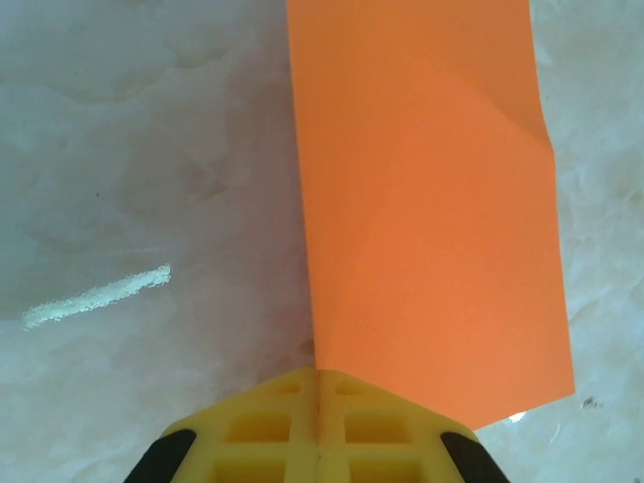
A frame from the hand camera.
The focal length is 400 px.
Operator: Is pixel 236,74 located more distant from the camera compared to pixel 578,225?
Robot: No.
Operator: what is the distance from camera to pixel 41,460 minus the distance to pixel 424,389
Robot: -3.3 centimetres, approximately.
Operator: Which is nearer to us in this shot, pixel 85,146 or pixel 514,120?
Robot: Pixel 85,146, it seems.
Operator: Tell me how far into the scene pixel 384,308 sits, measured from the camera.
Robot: It's roughly 15.9 centimetres from the lens.
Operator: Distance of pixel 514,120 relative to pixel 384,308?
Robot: About 9.9 centimetres.
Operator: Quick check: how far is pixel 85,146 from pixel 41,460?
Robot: 10.7 centimetres or so.
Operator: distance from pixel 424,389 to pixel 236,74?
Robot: That's roughly 14.4 centimetres.
